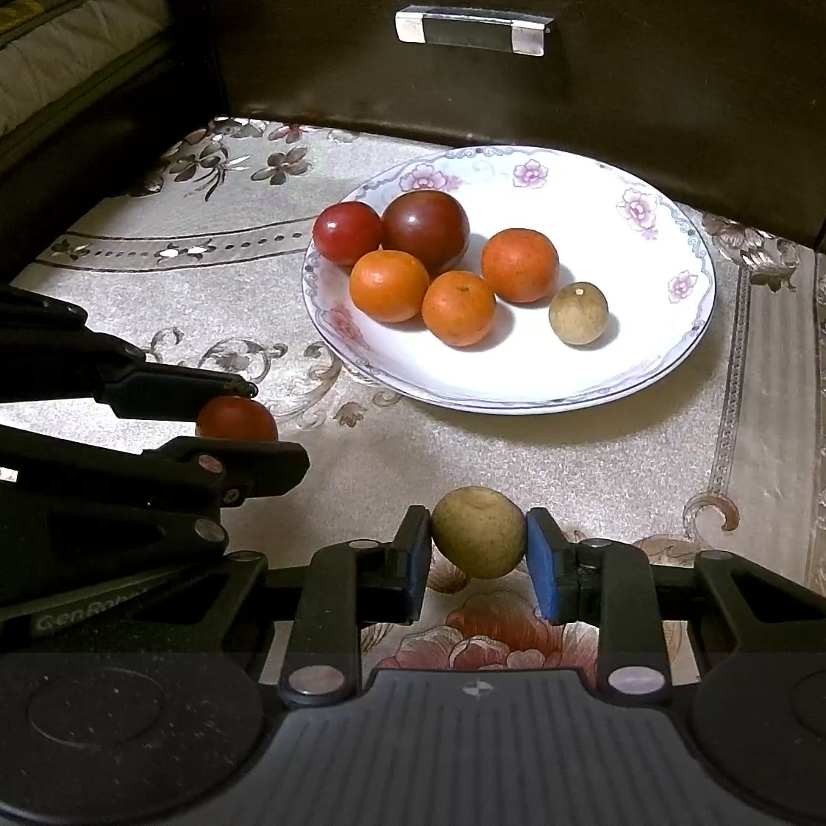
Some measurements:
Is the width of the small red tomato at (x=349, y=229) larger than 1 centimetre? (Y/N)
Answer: Y.
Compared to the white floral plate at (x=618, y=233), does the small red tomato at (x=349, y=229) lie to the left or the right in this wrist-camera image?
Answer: Left.
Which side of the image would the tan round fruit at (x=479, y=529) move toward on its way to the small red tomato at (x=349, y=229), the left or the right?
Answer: Left.
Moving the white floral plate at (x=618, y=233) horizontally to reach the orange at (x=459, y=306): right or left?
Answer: Left.
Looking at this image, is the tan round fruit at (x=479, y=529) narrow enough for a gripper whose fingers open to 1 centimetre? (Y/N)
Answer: N.
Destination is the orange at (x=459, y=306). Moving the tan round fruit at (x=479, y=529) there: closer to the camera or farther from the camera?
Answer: Farther.
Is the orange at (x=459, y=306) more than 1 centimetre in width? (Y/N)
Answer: Y.
